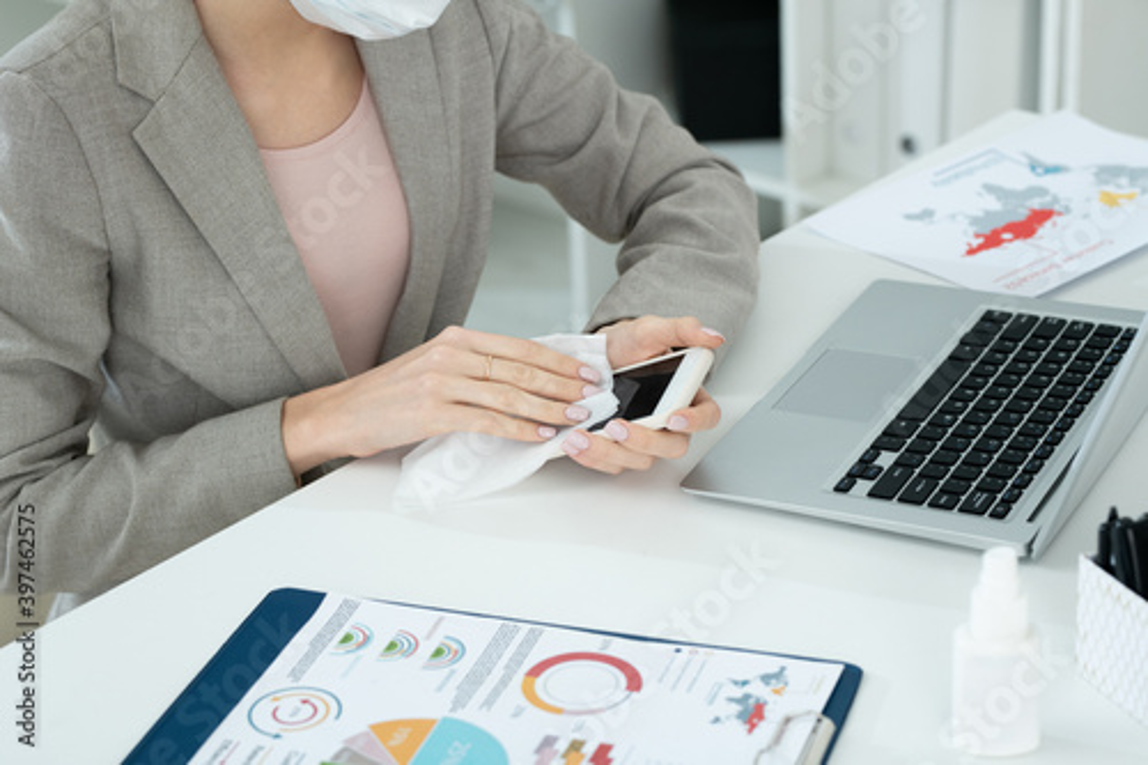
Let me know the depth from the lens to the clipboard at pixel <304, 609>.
1.16m.
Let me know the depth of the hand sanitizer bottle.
1.01m.
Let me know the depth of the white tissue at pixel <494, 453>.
1.28m.
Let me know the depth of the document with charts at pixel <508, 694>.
1.08m.
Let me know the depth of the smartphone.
1.27m.
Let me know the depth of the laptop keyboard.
1.27m.
